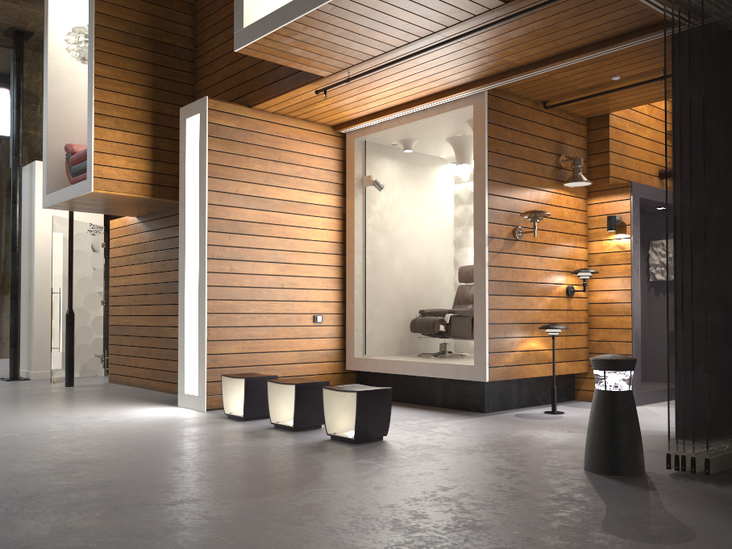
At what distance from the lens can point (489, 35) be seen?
18.0 feet

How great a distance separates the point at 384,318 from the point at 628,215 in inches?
113

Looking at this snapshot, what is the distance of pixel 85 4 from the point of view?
8.99 meters

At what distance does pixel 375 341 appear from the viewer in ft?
26.7

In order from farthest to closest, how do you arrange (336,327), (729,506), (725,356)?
(336,327)
(725,356)
(729,506)

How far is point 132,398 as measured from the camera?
7981 millimetres

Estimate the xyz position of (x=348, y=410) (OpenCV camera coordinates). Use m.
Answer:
(-0.13, 1.06, 5.51)

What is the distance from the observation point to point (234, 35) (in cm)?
582

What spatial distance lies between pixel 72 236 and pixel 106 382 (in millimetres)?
2079

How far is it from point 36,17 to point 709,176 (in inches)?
367

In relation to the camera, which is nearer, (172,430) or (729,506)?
(729,506)

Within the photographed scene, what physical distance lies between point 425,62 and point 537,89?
133 centimetres

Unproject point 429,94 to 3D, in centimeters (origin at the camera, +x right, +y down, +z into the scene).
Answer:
(61, -173, 696)

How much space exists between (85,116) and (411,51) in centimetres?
492

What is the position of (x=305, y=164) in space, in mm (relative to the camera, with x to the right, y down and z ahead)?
(-663, -1201, 7826)

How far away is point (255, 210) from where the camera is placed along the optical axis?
7.38 m

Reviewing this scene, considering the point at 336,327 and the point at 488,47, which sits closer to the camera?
the point at 488,47

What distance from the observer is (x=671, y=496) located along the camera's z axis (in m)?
3.64

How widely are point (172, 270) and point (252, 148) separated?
6.80 ft

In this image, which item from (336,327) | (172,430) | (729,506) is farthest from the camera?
(336,327)

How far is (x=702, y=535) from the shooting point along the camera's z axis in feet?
9.76

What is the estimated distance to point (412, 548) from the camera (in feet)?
9.22

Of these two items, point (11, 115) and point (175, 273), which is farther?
point (11, 115)
